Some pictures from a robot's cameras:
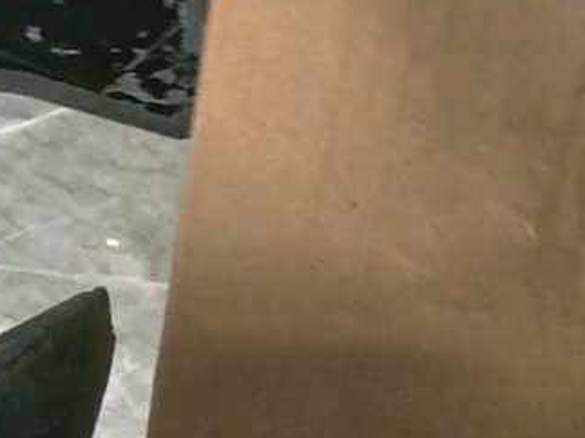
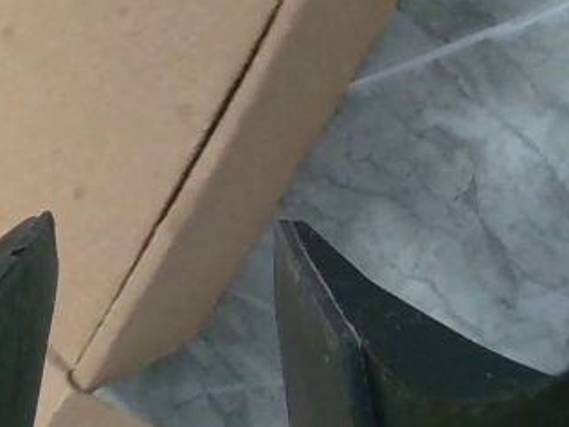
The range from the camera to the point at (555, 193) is 7.9 inches.
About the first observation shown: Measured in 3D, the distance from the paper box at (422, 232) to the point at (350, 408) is 0.9 inches.
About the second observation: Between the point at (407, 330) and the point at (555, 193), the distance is 4.8 inches.
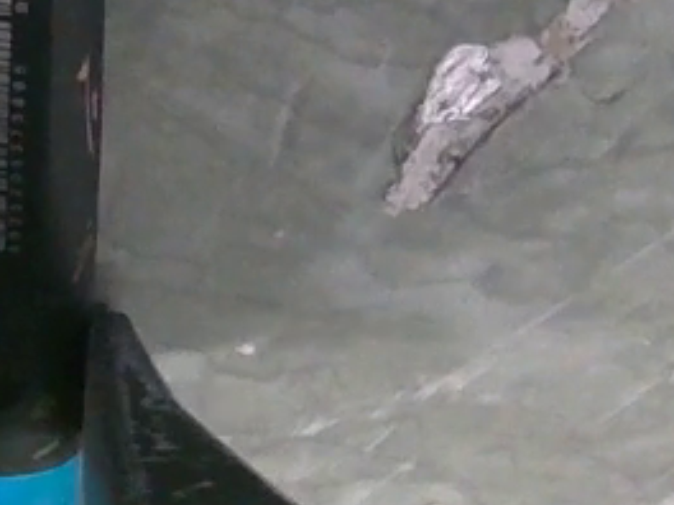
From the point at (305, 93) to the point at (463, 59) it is 0.7 inches.
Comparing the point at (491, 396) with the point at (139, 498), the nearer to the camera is the point at (139, 498).
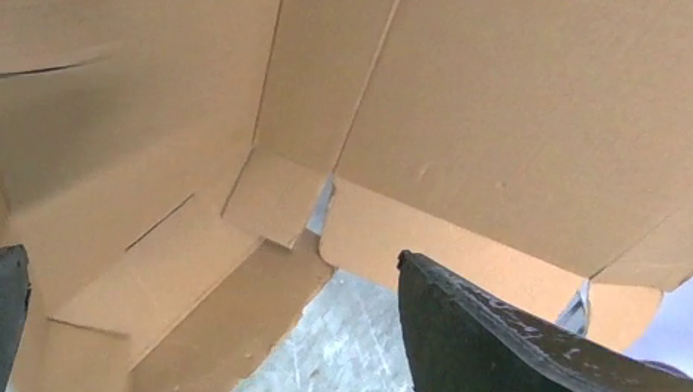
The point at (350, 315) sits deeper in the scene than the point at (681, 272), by 4.1 inches.
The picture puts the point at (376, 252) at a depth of 17.4 inches.
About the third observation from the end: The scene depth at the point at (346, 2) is 6.8 inches.
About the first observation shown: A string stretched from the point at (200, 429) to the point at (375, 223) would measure 1.3 inches.
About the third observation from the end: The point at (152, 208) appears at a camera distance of 6.8 inches.
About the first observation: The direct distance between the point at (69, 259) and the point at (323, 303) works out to 8.2 inches.
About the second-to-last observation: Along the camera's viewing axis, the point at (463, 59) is 5.2 inches out.
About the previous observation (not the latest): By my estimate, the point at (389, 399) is 6.5 inches from the camera.
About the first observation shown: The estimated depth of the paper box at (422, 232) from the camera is 3.2 inches.
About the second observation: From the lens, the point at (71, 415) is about 7.2 inches away.
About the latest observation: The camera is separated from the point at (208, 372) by 15.0 inches.
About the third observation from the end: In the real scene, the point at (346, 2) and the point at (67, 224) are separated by 3.2 inches, point to point.
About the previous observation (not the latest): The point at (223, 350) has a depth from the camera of 6.1 inches.
